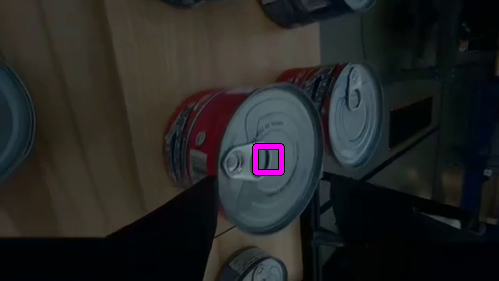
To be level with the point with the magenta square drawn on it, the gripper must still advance 32 millimetres.
